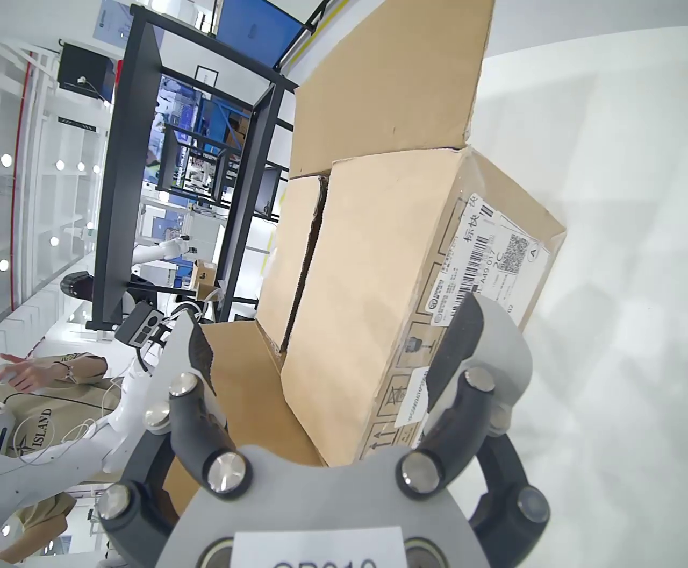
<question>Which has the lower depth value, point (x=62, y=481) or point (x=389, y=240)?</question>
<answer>Point (x=389, y=240)</answer>
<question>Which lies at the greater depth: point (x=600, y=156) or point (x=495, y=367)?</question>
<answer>Point (x=600, y=156)</answer>
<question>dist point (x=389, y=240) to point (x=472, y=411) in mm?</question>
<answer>117 mm</answer>
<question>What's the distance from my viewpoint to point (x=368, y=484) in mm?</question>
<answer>53 mm</answer>
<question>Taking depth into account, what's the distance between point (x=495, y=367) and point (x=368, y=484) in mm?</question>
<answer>48 mm</answer>
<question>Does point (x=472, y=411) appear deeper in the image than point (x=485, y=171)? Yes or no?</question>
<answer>No</answer>
